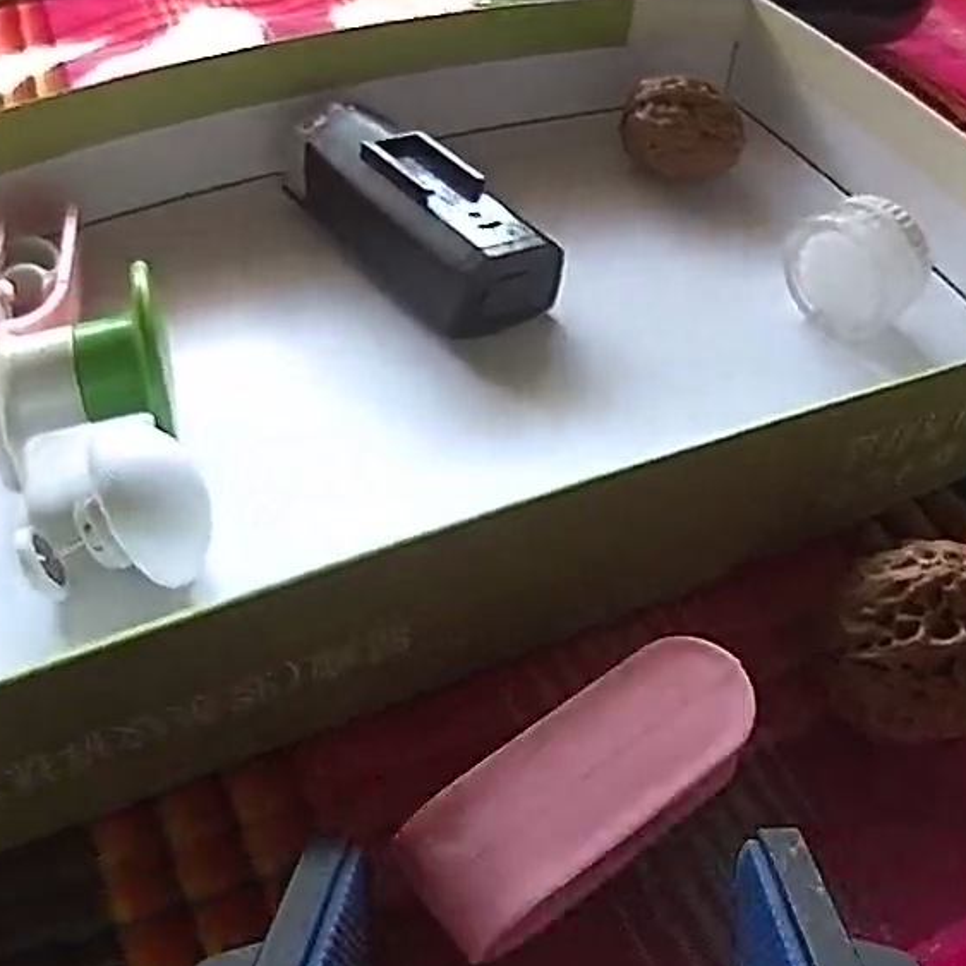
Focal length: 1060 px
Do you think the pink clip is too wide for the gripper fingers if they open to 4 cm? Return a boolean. false
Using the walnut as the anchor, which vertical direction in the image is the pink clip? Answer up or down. down
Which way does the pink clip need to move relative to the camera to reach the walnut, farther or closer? farther
